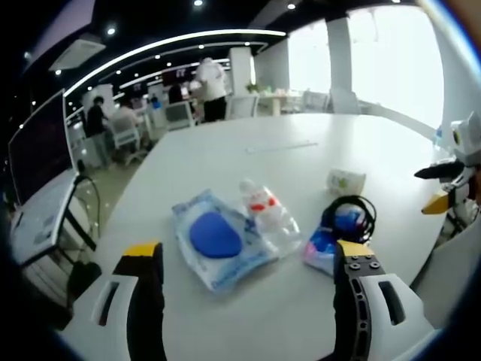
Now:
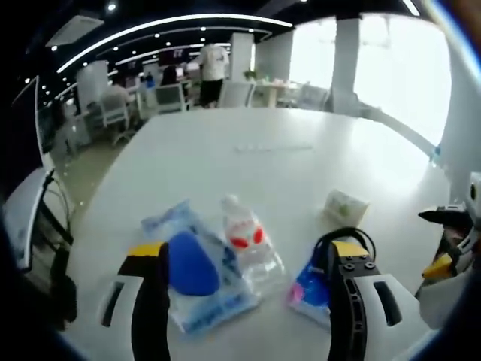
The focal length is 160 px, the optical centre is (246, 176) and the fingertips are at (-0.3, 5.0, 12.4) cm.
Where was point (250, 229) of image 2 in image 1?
[265, 198]
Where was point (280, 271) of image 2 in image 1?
[295, 233]
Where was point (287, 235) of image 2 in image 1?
[298, 208]
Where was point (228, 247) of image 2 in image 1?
[248, 218]
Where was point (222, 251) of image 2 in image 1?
[244, 222]
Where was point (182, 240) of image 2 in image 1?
[208, 217]
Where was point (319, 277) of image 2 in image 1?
[329, 234]
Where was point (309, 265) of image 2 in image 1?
[319, 227]
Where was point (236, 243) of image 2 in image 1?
[254, 208]
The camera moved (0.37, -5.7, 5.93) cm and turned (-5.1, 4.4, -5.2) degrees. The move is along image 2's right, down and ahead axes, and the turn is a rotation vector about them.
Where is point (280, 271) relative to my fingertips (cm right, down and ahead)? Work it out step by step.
Match in image 1: (295, 233)
Lens distortion: too large to triangulate
Depth by eye: about 19.5 cm
Right of the camera: about 4.8 cm
Down from the camera: about 13.6 cm
Offset = (right, down, depth) - fingertips = (4.8, 13.6, 19.5) - (-0.3, 5.0, 12.4) = (5.1, 8.6, 7.1) cm
Would closing now pinch that exact spot? no
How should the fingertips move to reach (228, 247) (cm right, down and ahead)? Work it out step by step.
Match in image 1: (248, 218)
Lens distortion: too large to triangulate
Depth by eye: about 22.1 cm
Right of the camera: about -2.8 cm
Down from the camera: about 10.5 cm
Offset = (right, down, depth) - fingertips = (-2.8, 10.5, 22.1) - (-0.3, 5.0, 12.4) = (-2.5, 5.5, 9.7) cm
Would closing now pinch that exact spot? no
